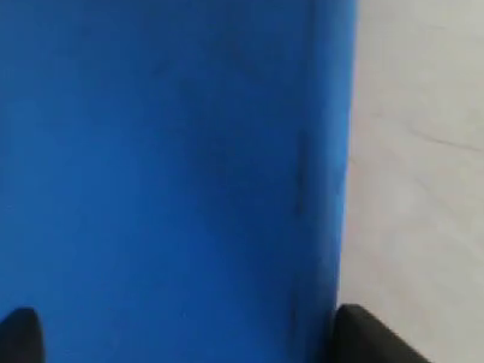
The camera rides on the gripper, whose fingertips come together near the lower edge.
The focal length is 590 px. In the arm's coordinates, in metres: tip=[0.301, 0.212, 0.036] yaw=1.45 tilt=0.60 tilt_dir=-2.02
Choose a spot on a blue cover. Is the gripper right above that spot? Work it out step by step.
Blue cover: at (111, 105)
Going straight down, the gripper lands at: (200, 334)
Offset right in the picture ~ -0.023 m
Offset up in the picture ~ 0.048 m
Picture right, in the arm's axes = (cos(yaw), sin(yaw)) = (cos(1.45), sin(1.45)) = (0.121, 0.993)
Picture up, in the arm's axes = (-sin(yaw), cos(yaw)) = (-0.993, 0.121)
Move = offset right * picture right + offset up * picture up = -0.023 * (0.121, 0.993) + 0.048 * (-0.993, 0.121) = (-0.050, -0.017) m
Goal = tip + move = (0.301, 0.212) + (-0.050, -0.017) = (0.251, 0.195) m
Length of the move = sqrt((-0.050)**2 + (-0.017)**2) = 0.053 m
Lined up (within 0.02 m)? 0.053 >= 0.02, so no
